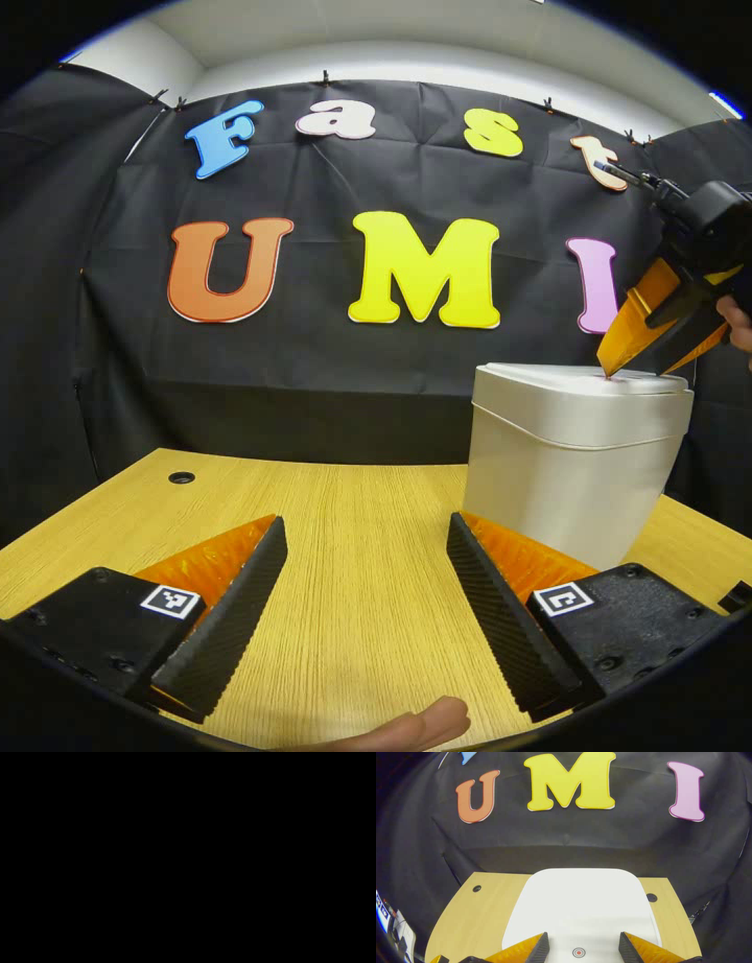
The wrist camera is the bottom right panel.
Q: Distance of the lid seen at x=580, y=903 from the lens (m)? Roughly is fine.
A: 0.20
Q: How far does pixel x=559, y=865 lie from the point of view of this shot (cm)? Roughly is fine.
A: 68
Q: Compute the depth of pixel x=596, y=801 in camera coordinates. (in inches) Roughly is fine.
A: 19
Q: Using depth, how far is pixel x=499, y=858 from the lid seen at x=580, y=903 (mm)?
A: 642
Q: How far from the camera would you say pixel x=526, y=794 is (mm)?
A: 530
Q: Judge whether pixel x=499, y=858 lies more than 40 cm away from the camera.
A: yes
